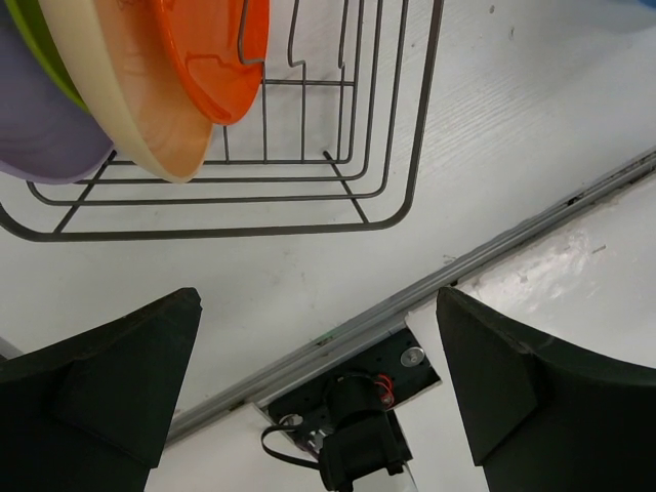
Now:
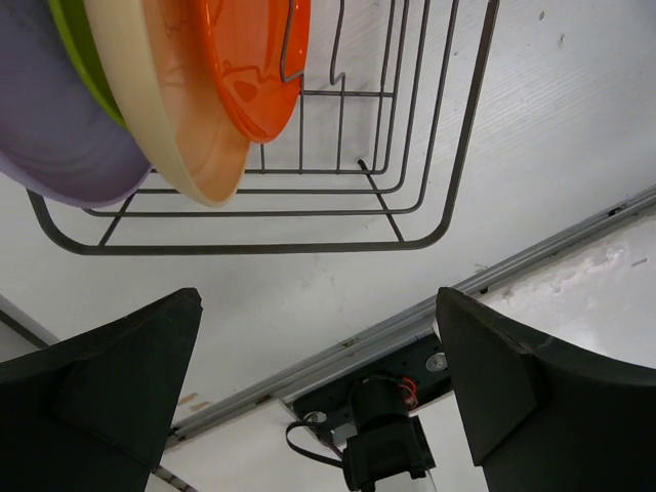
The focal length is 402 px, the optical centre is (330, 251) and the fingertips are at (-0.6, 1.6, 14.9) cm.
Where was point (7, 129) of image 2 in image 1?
out of view
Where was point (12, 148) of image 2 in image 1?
out of view
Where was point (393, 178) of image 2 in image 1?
[356, 166]
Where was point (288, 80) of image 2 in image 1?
[248, 64]
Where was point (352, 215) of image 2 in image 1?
[318, 200]
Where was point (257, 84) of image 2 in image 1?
[218, 72]
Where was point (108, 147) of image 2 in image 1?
[66, 127]
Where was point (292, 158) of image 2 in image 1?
[257, 149]
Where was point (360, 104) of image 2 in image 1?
[322, 95]
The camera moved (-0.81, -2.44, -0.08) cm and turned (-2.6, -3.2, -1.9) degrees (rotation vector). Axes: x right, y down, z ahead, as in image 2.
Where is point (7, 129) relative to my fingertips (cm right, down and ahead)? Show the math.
Match in image 1: out of view, so can't triangulate
Depth ≈ 15.4 cm
Right of the camera = (x - centre x) · depth / focal length = (7 - 330) · 15.4 / 402 = -12.4 cm
Down from the camera = (y - centre y) · depth / focal length = (129 - 251) · 15.4 / 402 = -4.7 cm
From the fingertips = (right, down, depth) - fingertips = (-12.4, -4.7, 15.4) - (-0.6, 1.6, 14.9) = (-11.8, -6.3, 0.5) cm
Between the fingers? no
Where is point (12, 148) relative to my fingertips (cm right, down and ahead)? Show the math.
Match in image 1: out of view, so can't triangulate
Depth ≈ 15.2 cm
Right of the camera ≈ -12.2 cm
Down from the camera ≈ -4.0 cm
From the fingertips = (right, down, depth) - fingertips = (-12.2, -4.0, 15.2) - (-0.6, 1.6, 14.9) = (-11.6, -5.6, 0.3) cm
Between the fingers? no
